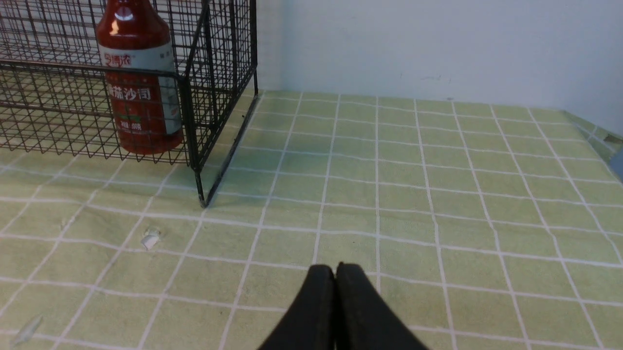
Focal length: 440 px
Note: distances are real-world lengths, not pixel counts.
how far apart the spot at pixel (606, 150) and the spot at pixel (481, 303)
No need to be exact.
370 millimeters.
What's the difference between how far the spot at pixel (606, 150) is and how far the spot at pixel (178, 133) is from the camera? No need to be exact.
171 millimeters.
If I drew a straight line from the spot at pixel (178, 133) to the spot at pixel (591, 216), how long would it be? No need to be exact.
384 millimeters.
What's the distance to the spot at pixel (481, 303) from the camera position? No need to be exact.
320 millimeters.
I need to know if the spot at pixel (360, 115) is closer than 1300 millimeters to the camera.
Yes.
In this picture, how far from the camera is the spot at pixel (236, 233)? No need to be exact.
365 millimeters.
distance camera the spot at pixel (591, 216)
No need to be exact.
412 millimeters.
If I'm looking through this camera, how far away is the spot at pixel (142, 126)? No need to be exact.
368 millimeters.
